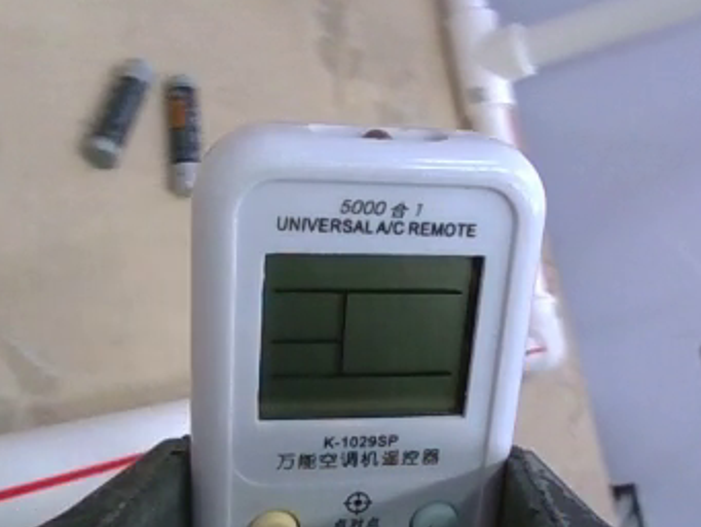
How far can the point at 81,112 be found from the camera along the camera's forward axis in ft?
0.910

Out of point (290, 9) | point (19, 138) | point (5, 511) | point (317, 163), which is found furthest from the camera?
point (290, 9)

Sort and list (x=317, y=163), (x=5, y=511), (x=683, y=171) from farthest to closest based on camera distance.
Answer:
(x=683, y=171), (x=5, y=511), (x=317, y=163)

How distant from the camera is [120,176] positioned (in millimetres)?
286

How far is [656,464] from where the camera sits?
2.471 ft

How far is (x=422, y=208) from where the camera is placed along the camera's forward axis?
0.119 metres

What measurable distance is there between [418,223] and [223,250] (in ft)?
0.086

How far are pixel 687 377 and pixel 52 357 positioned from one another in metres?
0.615

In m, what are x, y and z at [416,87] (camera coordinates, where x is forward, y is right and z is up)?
(0.528, 0.040, 0.103)

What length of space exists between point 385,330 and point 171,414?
13.8 centimetres

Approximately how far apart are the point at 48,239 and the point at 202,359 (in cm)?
14.7

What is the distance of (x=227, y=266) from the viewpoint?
0.118 m

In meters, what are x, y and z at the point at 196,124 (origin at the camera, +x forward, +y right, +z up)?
(0.314, -0.053, 0.048)

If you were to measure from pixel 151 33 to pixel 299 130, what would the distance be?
0.219 m

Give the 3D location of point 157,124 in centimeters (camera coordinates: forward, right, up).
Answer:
(30.9, -6.6, 4.7)

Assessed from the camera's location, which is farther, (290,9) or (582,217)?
(582,217)

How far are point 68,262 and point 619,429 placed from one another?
2.008ft

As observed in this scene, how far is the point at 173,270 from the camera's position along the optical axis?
29.7 centimetres

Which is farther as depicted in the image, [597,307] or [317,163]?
[597,307]

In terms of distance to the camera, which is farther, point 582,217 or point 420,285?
point 582,217

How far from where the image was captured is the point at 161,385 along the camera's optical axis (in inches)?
10.72

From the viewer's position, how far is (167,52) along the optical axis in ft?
1.065

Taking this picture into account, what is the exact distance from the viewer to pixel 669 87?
2.331 ft
